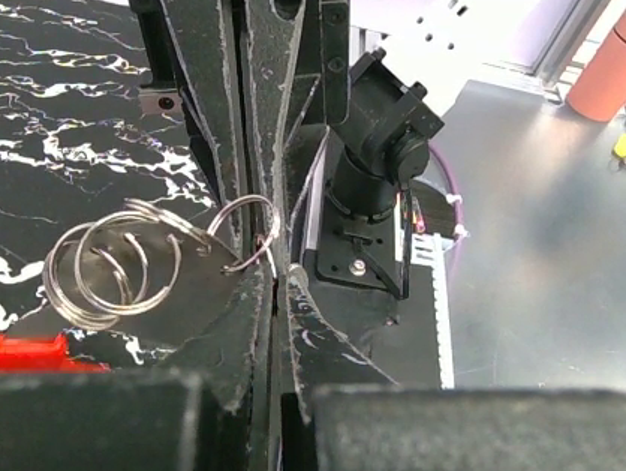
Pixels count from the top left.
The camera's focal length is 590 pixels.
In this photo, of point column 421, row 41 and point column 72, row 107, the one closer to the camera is point column 421, row 41.
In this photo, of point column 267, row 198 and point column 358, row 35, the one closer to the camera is point column 267, row 198.
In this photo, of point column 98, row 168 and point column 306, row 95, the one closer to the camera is point column 306, row 95.
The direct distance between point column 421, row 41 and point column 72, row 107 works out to 35 centimeters.
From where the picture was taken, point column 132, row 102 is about 59 centimeters away.
